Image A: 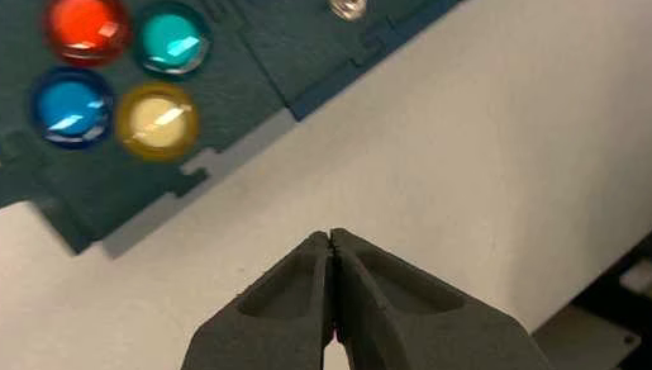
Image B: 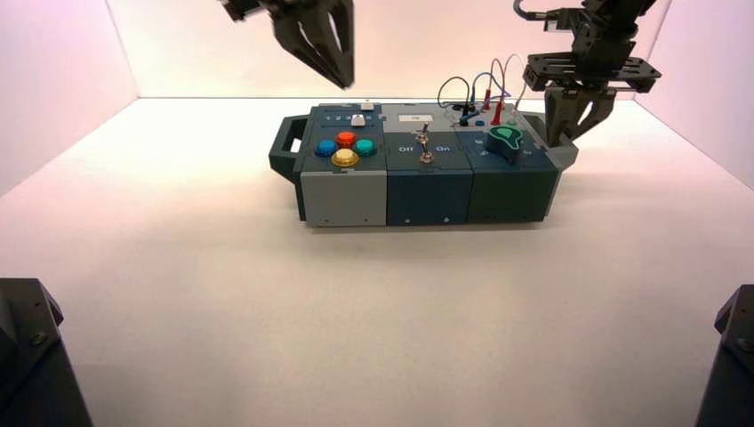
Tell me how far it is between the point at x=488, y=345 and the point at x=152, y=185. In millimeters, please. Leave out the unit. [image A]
177
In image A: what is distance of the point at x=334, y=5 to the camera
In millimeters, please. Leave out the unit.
241
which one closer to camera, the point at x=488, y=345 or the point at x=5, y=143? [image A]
point at x=488, y=345
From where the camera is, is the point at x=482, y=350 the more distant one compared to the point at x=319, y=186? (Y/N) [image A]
N.
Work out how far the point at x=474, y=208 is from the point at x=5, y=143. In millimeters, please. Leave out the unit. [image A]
294
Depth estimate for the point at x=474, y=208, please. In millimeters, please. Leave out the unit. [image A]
389
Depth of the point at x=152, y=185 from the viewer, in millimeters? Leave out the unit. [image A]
227
